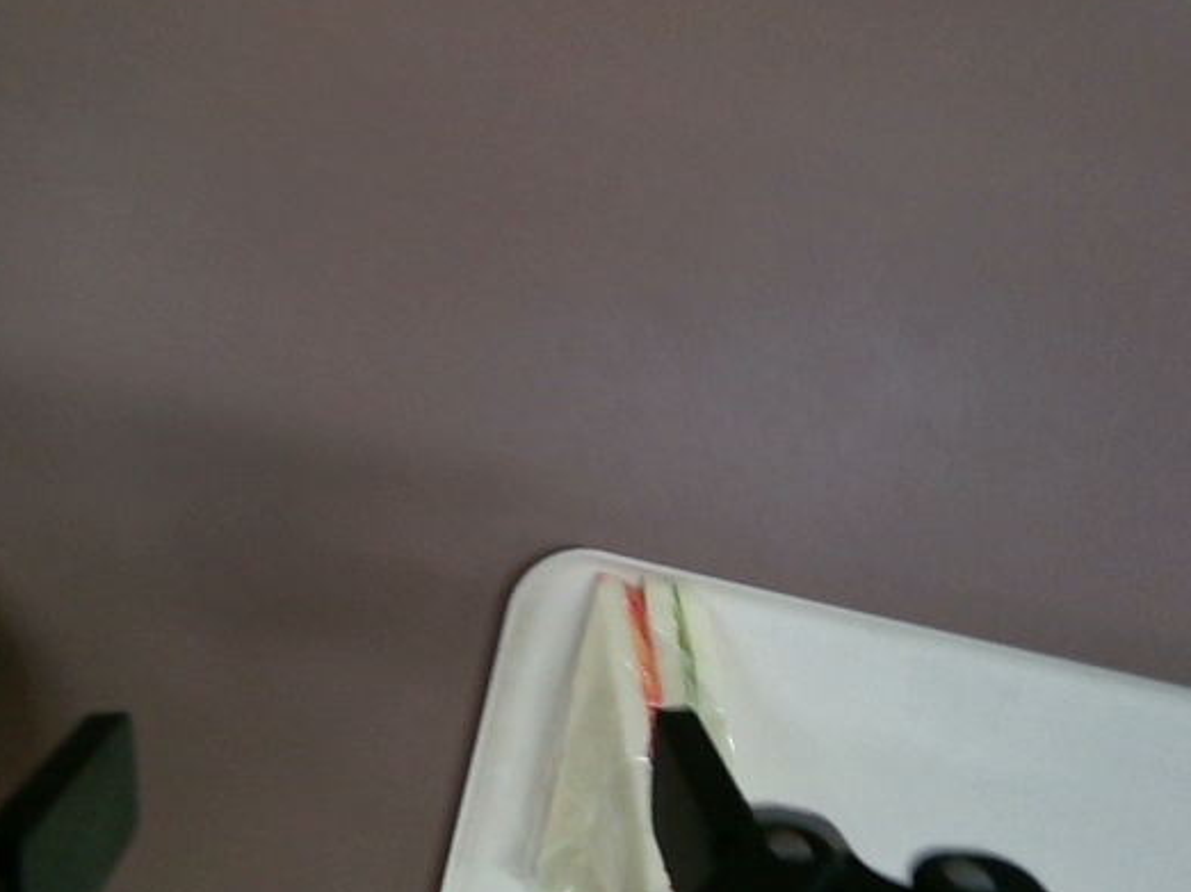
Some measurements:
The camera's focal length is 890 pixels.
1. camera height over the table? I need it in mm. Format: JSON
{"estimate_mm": 398}
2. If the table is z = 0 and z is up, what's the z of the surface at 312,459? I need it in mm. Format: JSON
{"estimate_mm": 0}
